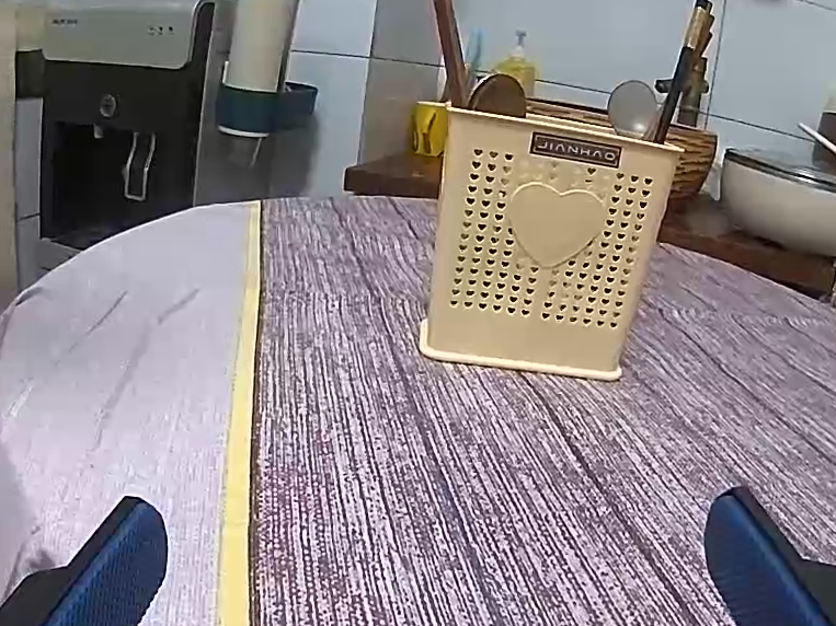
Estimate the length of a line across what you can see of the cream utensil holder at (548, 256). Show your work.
Real size ≈ 12.9 cm
Opposite edges: (437, 231), (649, 258)
Size in pixels = √((649 − 437)² + (258 − 231)²) = 214 px
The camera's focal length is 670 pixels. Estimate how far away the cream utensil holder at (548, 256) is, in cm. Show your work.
Distance = focal length × real size / size in pixels = 670 × 12.9 / 214 = 40.4 cm
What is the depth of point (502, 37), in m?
1.347
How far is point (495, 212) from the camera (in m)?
0.380
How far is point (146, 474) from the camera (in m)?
0.260
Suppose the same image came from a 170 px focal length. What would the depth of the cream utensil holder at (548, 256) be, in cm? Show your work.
Distance = focal length × real size / size in pixels = 170 × 12.9 / 214 = 10.2 cm
